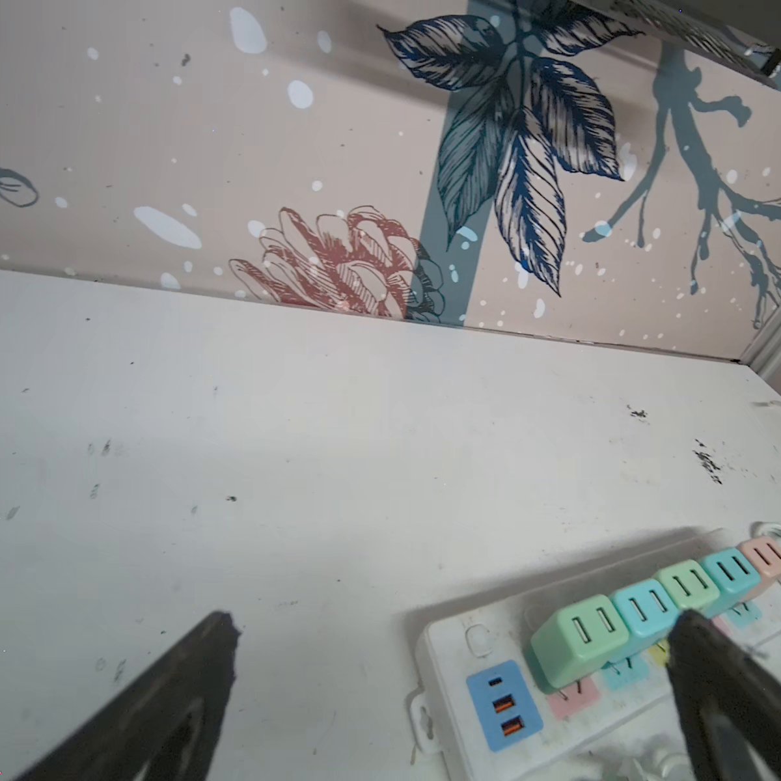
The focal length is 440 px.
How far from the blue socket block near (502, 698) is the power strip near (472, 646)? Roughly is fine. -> Around 3 cm.
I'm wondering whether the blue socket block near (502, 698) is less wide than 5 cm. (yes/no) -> Yes.
